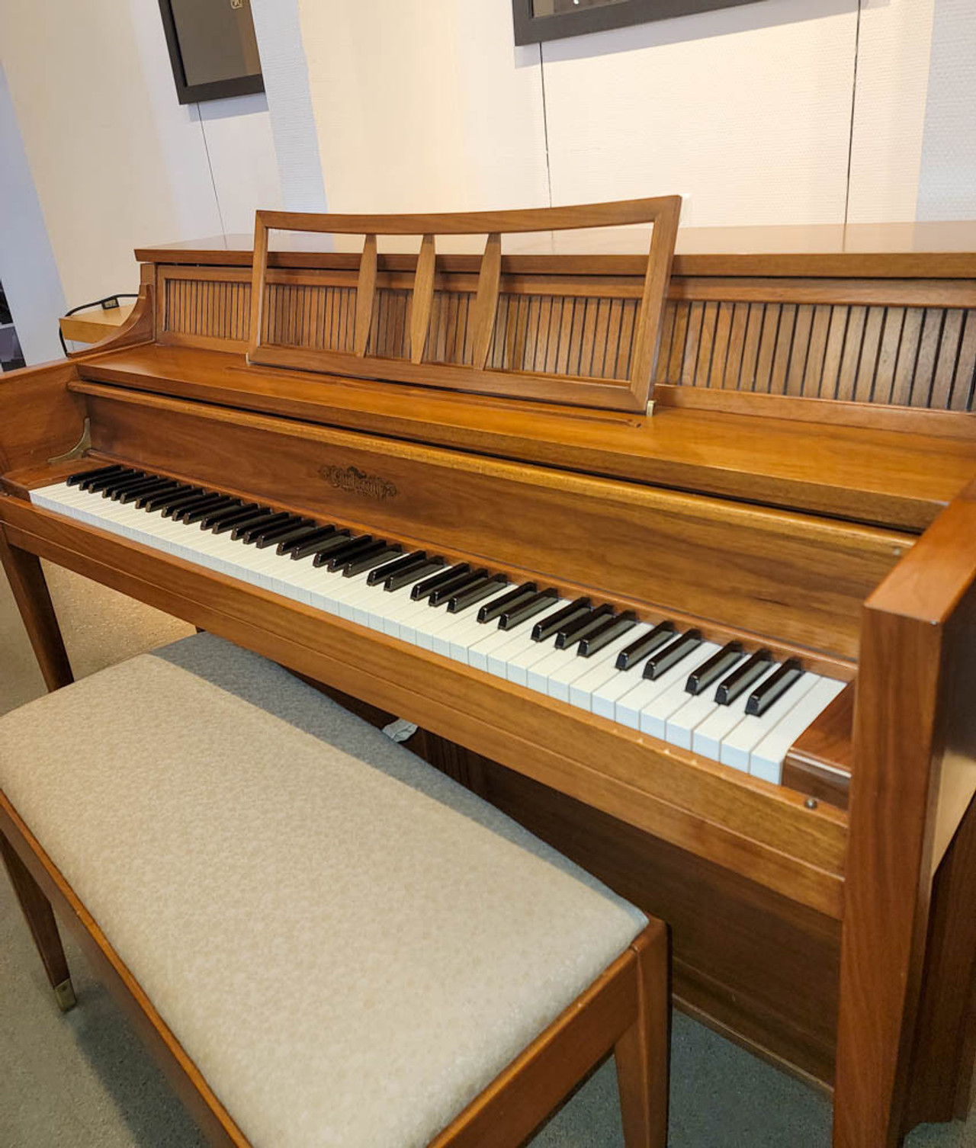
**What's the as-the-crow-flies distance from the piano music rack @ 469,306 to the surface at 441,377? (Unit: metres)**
0.12

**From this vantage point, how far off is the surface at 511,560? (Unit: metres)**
1.76

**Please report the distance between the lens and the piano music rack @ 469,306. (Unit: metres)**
1.92

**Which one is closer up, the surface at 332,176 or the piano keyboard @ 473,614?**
piano keyboard @ 473,614

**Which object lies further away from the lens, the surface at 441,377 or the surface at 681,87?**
surface at 681,87

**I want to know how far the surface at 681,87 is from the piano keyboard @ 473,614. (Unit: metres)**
1.26

